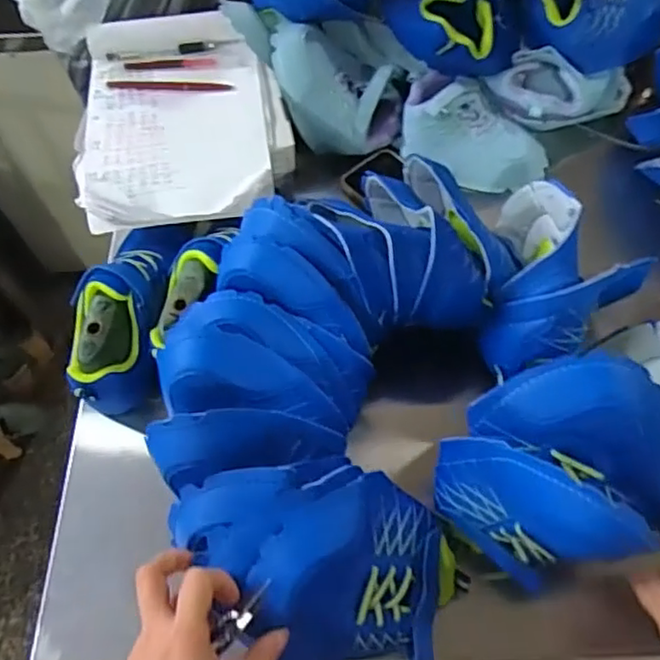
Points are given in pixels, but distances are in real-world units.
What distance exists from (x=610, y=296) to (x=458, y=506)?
234mm

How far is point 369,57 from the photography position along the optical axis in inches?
30.66

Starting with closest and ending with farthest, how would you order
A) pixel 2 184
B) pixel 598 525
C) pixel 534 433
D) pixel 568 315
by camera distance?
pixel 598 525
pixel 534 433
pixel 568 315
pixel 2 184

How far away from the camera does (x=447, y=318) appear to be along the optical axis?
1.884 feet

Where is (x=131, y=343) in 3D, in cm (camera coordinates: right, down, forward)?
(-18.6, 1.3, 58.6)

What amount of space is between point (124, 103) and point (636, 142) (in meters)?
0.600

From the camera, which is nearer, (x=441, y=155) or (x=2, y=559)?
(x=441, y=155)

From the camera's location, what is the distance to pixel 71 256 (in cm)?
142.6

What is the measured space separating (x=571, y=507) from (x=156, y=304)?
0.404 m

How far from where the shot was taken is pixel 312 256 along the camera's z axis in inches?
21.05

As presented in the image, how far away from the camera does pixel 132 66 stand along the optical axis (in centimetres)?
70.8

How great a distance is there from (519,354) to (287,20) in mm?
466

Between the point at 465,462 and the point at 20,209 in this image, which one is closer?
the point at 465,462

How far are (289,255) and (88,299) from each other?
196 millimetres

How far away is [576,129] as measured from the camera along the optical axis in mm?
784

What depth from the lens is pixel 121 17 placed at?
71.6 cm

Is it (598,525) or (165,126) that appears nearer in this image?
(598,525)

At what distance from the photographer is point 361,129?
726mm

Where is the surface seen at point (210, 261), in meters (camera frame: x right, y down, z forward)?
(-0.110, -0.064, 0.577)

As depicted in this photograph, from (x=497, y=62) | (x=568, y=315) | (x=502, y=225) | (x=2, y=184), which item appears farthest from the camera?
(x=2, y=184)

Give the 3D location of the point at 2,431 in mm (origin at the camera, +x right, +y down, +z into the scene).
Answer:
(-604, 187, 1152)

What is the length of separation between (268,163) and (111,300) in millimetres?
210

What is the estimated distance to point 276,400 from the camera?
48.8 centimetres
